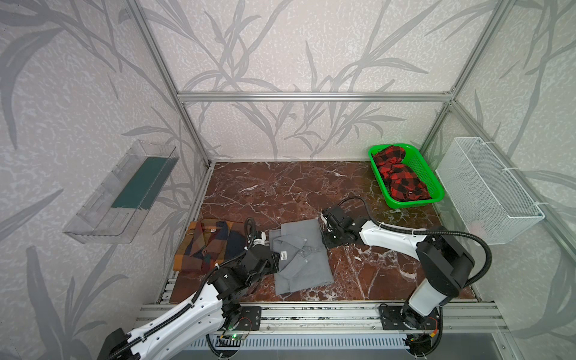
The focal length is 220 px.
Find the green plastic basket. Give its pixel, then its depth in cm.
(413, 159), 118.2 cm
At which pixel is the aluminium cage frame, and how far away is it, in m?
(183, 97), 0.962 m
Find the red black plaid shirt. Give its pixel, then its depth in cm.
(403, 184), 106.2 cm
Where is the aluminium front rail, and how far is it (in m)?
(276, 318), 0.767 m
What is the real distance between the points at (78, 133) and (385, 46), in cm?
100.8
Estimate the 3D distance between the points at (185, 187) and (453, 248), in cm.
109.5
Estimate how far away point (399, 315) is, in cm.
75.9
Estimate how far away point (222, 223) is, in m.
0.939
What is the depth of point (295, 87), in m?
0.961
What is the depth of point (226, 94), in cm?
97.6
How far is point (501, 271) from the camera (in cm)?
76.5
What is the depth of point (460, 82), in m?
0.913
